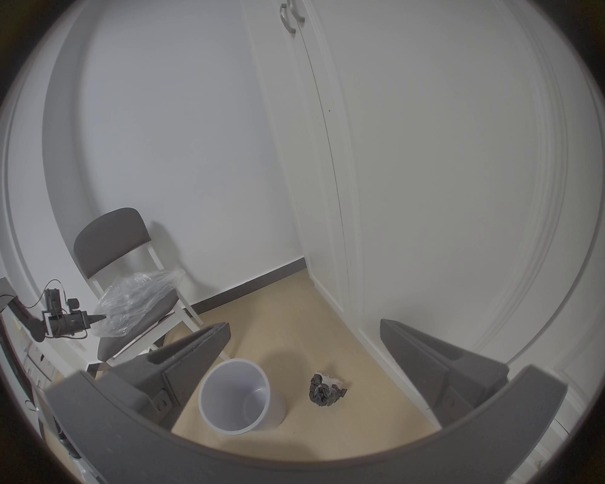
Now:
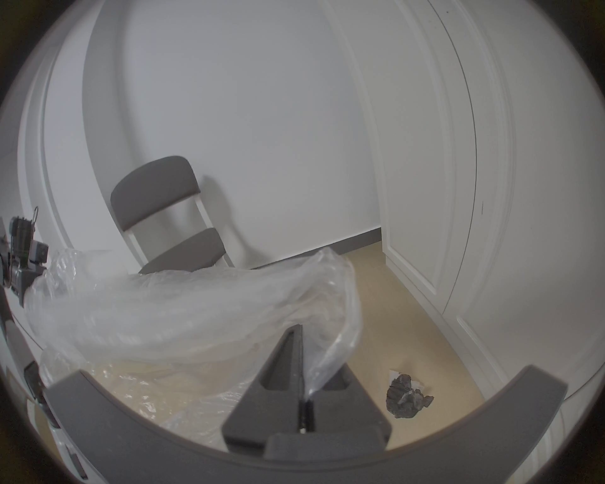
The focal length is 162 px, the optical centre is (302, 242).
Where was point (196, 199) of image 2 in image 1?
[148, 247]
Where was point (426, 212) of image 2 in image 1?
[325, 256]
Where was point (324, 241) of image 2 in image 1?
[260, 271]
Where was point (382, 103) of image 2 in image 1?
[292, 171]
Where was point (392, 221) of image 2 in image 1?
[310, 257]
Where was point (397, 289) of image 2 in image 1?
[323, 307]
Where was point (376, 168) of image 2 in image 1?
[294, 216]
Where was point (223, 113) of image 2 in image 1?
[167, 166]
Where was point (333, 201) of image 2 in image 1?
[266, 238]
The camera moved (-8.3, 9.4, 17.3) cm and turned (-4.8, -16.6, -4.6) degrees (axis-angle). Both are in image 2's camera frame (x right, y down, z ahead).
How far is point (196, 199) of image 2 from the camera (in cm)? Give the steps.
Same point in image 1: (148, 247)
Lens distortion: too large to triangulate
Depth ~ 61.3 cm
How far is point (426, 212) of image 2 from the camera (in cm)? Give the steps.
Same point in image 1: (325, 256)
Lens distortion: too large to triangulate
Depth ~ 36.0 cm
